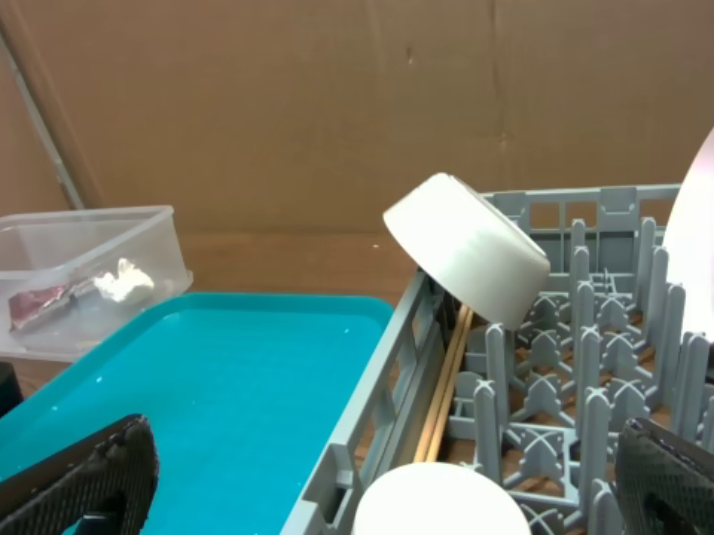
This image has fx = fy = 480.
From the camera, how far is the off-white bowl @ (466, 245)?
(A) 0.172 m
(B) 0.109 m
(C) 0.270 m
(C)
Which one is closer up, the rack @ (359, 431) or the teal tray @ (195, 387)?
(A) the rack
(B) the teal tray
(A)
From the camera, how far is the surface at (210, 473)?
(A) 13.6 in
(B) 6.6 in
(A)
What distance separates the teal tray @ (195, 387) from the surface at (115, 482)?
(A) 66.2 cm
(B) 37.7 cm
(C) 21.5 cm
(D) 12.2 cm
(B)
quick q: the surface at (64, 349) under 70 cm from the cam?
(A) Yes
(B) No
(A)
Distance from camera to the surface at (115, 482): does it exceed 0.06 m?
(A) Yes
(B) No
(A)
